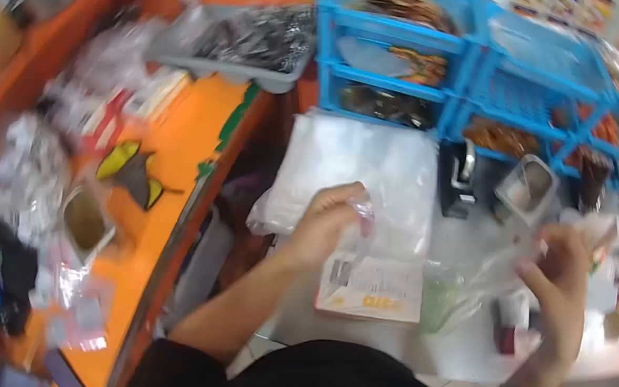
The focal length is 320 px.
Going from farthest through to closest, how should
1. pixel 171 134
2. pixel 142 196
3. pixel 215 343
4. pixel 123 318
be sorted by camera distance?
pixel 171 134 → pixel 142 196 → pixel 123 318 → pixel 215 343

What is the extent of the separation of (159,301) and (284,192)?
392mm

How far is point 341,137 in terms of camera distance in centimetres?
68.5

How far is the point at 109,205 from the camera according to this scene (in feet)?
2.270

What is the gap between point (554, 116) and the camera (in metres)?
0.615

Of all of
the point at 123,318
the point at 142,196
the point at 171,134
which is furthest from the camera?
the point at 171,134

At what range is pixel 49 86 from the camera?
603 millimetres

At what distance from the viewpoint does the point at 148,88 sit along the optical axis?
0.766 metres

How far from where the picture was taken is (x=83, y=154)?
2.267 ft

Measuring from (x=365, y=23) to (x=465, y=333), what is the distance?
0.624 m

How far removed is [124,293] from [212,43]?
725mm

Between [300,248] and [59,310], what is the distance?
2.292 feet

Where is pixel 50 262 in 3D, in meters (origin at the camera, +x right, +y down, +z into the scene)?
(-0.666, 0.198, 0.620)

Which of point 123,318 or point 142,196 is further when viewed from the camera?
point 142,196

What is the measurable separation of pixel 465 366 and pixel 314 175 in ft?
1.664

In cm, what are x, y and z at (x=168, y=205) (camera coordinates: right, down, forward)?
(-32.4, 3.3, 69.5)

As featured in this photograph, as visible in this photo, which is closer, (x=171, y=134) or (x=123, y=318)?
(x=123, y=318)

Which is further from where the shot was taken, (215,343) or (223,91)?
(223,91)

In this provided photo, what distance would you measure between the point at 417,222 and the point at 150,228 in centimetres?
57.8

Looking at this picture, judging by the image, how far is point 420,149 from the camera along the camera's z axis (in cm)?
65.1

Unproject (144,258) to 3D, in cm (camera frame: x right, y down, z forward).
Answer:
(-36.1, 15.0, 63.5)

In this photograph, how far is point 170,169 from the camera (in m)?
0.728

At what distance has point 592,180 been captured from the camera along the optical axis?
0.607 meters
